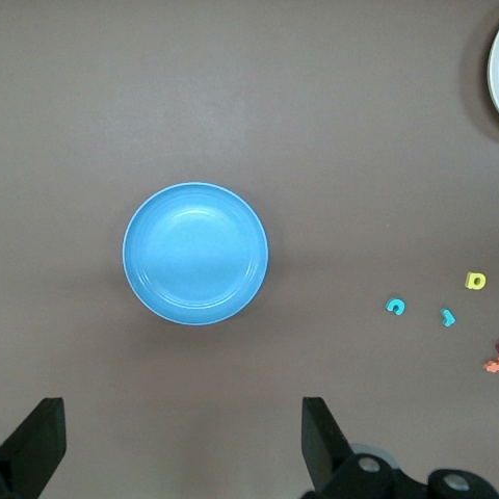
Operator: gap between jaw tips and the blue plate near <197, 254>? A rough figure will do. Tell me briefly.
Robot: About 41 centimeters from the blue plate near <197, 254>.
